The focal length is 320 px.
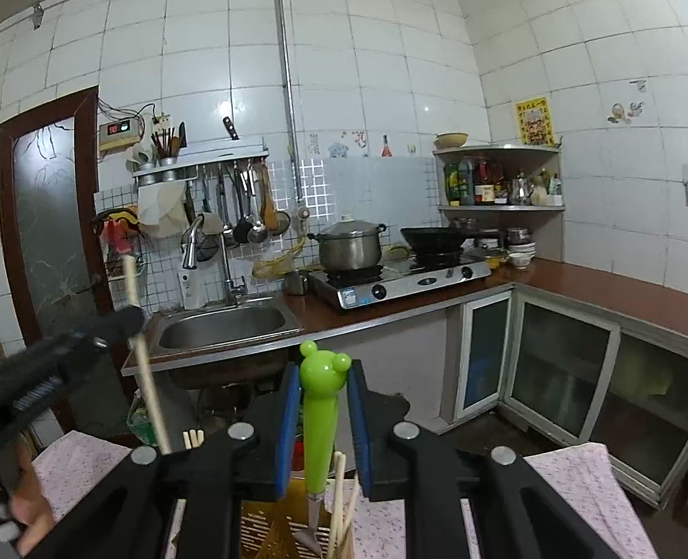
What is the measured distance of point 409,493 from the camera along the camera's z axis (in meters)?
0.061

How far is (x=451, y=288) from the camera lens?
4.008 ft

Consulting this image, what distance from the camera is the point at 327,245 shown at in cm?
118.1

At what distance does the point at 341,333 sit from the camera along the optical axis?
96.7 cm

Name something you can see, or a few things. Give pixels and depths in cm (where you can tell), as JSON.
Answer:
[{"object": "green bear-headed fork", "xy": [319, 424], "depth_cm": 11.9}, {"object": "pink flowered cloth", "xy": [576, 487]}, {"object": "dark door", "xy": [49, 236], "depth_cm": 101.1}]

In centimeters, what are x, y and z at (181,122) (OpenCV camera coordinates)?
(-70.1, -69.8, 116.0)

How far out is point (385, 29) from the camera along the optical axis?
142.3 cm

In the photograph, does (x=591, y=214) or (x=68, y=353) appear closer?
(x=68, y=353)

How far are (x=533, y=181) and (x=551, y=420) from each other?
1190 mm

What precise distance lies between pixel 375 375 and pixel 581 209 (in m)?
1.364

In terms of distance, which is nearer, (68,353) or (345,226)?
(68,353)

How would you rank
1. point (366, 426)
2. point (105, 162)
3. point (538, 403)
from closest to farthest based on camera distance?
point (366, 426)
point (105, 162)
point (538, 403)

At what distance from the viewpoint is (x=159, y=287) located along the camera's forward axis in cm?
125.9

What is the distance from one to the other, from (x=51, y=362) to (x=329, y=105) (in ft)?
5.181

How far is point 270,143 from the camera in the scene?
1.339 m

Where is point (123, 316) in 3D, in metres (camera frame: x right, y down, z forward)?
(-0.128, 0.021, 0.155)

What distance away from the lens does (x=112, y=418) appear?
1.248 metres

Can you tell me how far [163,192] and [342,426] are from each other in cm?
112.4
